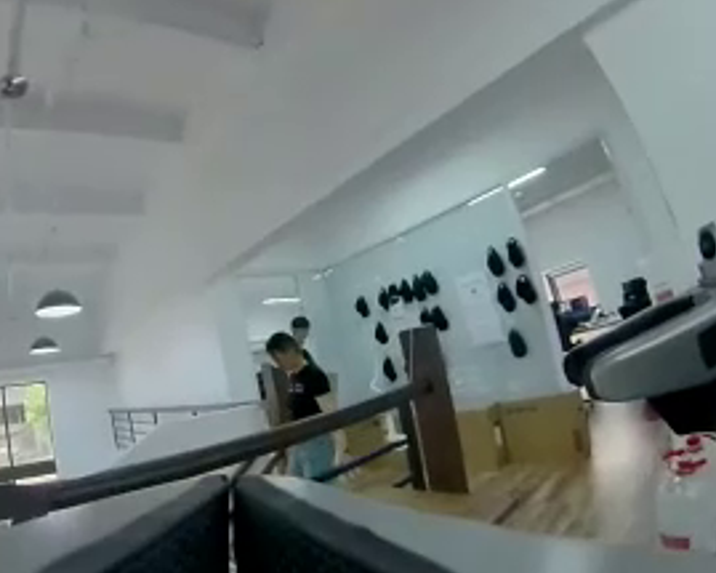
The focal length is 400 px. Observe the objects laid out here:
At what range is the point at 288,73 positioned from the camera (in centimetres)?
255.0

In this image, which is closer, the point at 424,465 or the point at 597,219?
the point at 424,465

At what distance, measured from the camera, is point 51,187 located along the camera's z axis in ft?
11.430

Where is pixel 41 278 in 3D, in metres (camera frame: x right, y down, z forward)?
(-4.551, -0.116, 4.644)

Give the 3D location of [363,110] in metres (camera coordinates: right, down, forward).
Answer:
(0.063, -0.975, 2.195)

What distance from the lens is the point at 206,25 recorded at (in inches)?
92.18

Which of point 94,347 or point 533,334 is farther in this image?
point 94,347

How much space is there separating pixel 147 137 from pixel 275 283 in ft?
7.786

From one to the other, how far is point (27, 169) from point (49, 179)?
31.5 centimetres

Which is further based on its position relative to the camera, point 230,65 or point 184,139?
point 184,139

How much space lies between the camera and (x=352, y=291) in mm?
4908

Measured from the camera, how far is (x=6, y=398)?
4.390 meters

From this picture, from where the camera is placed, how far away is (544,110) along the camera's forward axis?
88.97 inches

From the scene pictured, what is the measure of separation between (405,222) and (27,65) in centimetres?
369.6

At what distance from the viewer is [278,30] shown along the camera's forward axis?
2.571 metres

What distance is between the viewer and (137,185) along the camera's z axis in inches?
163.39

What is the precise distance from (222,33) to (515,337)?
11.243 ft

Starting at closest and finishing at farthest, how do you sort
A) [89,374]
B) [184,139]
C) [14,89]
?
[14,89]
[184,139]
[89,374]

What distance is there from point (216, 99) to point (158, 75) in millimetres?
549

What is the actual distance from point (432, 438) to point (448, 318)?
2.237 m

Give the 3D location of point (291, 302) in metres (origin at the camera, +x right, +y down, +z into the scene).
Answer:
(-0.822, 0.203, 5.048)

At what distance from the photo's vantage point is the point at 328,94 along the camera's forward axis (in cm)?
234.5

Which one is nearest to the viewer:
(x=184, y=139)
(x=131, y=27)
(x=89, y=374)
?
(x=131, y=27)
